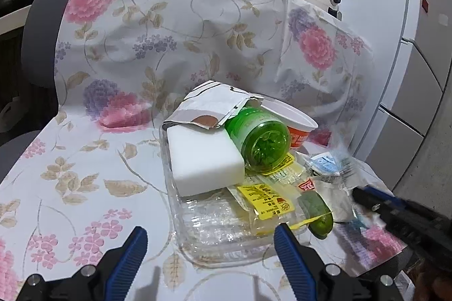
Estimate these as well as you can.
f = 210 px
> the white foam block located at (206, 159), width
Around 2.7 in, I'd say.
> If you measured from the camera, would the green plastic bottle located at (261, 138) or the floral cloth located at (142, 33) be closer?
The green plastic bottle is the nearer one.
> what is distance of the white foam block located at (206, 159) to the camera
I'd estimate 8.0 in.
